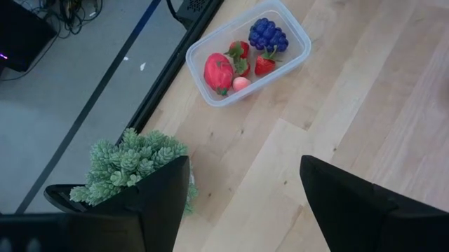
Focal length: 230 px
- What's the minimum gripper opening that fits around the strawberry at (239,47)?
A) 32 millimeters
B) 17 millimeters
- A
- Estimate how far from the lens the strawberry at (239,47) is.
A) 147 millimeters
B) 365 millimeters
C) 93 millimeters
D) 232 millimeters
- B
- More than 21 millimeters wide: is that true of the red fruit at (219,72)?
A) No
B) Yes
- B
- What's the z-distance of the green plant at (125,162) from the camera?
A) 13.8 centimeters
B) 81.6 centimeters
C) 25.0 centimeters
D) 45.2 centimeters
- C
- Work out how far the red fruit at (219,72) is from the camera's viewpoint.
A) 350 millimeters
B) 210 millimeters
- A
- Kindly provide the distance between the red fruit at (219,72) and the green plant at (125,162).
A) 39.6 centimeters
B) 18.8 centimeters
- B
